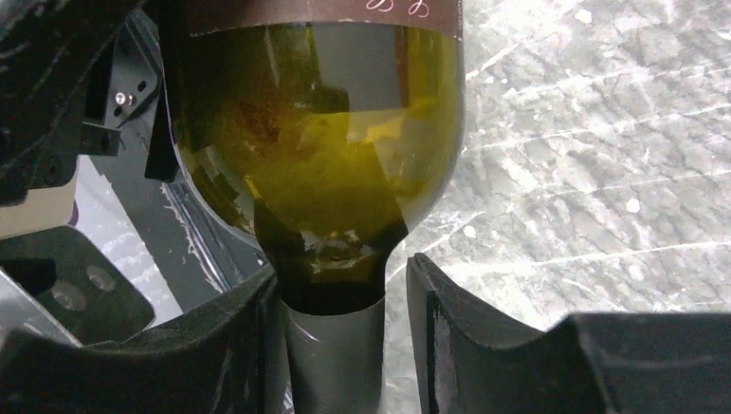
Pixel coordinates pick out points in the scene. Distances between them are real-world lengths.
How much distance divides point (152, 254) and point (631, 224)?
369 mm

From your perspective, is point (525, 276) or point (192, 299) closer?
point (525, 276)

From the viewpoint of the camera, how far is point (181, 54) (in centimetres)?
8.5

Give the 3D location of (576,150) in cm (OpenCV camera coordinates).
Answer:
(12.6, -3.4, 24.2)

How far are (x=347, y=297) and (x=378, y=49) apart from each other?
60 mm

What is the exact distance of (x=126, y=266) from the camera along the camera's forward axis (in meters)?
0.379

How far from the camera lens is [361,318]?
0.109m

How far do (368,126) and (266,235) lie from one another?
1.37 inches

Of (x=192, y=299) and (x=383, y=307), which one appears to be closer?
(x=383, y=307)

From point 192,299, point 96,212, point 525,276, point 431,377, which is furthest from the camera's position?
point 96,212

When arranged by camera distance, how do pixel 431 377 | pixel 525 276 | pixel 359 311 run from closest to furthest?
pixel 431 377 → pixel 359 311 → pixel 525 276

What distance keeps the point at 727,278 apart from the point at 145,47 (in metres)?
0.428

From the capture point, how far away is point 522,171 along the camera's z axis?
254mm

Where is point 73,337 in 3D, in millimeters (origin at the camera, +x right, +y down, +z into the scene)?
(-74, 33, 104)

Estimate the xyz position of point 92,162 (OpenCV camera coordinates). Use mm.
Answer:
(-251, -40, 378)

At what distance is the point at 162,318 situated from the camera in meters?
0.372

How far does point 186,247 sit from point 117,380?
12.91 inches

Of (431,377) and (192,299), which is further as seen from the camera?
(192,299)

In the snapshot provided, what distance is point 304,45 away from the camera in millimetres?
78

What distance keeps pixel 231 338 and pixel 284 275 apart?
0.031 m

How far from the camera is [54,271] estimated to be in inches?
4.32

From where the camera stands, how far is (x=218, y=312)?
88mm

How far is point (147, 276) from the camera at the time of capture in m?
0.372
